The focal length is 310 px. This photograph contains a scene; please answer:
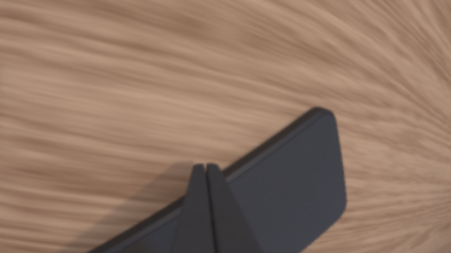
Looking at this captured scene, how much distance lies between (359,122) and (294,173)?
0.056m

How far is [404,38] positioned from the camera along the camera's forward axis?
16.3cm

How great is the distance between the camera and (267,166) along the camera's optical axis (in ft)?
0.393

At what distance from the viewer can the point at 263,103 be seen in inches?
4.75

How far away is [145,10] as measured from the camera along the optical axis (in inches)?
3.46

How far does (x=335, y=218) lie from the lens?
0.158 metres

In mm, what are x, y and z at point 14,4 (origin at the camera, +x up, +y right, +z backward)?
(35, -59, -68)

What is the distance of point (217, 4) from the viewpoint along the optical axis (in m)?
0.099

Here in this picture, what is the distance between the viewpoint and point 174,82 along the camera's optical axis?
0.328 feet

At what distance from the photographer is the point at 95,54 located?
0.084 meters

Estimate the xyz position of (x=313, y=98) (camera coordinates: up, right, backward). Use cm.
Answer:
(1.2, 3.9, -13.4)

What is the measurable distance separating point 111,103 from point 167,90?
0.019m

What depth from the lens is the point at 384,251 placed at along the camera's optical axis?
0.790 ft

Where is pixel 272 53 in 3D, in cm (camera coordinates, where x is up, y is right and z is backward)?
(2.8, 1.8, -11.6)
